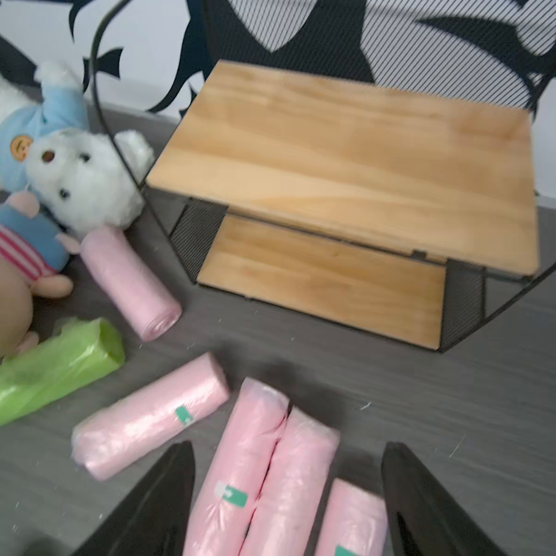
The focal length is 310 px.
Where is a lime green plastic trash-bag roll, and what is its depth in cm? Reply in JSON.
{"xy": [80, 356], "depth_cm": 30.7}
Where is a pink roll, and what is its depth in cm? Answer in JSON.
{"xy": [145, 420], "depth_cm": 28.3}
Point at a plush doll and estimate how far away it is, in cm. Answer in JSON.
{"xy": [43, 155], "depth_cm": 33.7}
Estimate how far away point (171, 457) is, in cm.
8.6
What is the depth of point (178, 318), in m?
0.364
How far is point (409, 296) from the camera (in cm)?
35.0
